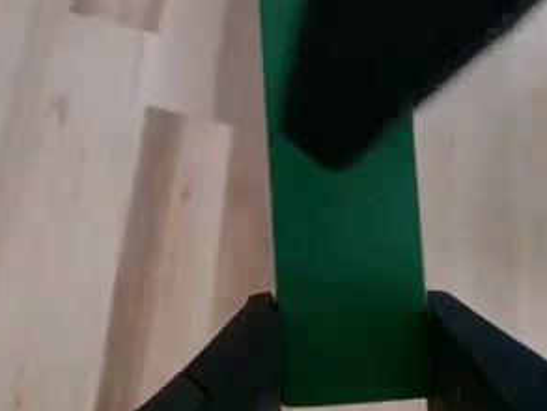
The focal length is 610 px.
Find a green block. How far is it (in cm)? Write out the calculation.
Location: (346, 213)
Opposite edges: (271, 183), (415, 173)
Span in the image = sqrt((415 - 271)^2 + (183 - 173)^2) = 144 px
Actual span ≈ 2.8 cm
Depth = focal length * actual span / span in the image = 610 * 2.8 / 144 = 11.9 cm
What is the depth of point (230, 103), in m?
0.313
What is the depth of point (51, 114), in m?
0.279
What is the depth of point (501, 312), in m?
0.342
